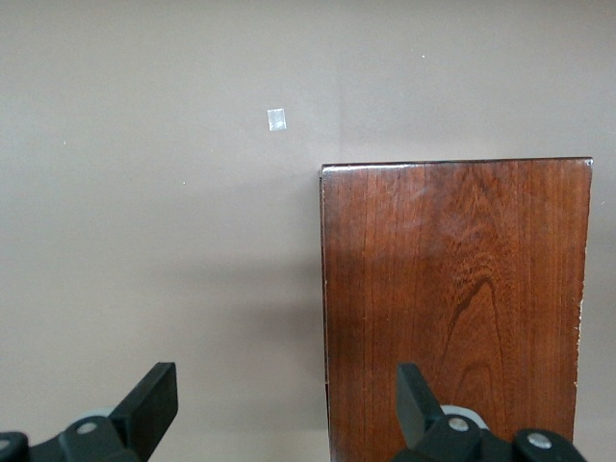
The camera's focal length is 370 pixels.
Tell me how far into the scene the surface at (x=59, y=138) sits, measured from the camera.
Somewhere near 54.3 centimeters.
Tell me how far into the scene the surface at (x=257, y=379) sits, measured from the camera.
Somewhere near 59.5 centimeters.
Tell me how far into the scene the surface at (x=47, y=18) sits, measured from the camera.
Somewhere near 52.1 centimeters.
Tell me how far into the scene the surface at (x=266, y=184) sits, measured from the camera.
Somewhere near 55.6 centimeters.
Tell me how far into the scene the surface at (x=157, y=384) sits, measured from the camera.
Somewhere near 13.3 centimeters.
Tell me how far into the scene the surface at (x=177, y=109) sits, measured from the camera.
Somewhere near 54.0 centimeters.
